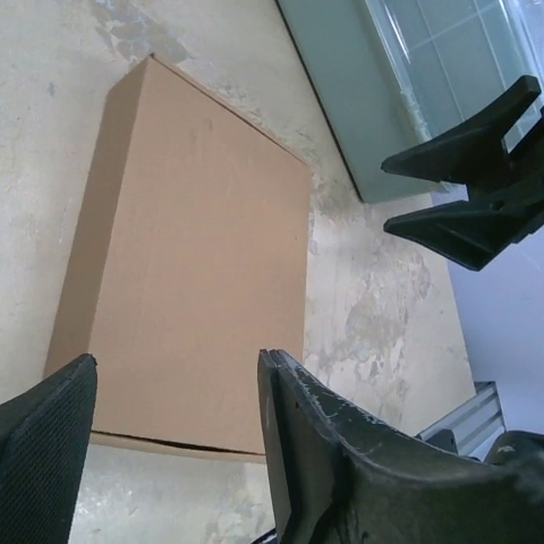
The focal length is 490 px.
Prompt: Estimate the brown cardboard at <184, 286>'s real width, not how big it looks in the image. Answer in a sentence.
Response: The brown cardboard at <184, 286> has a width of 18.6cm.

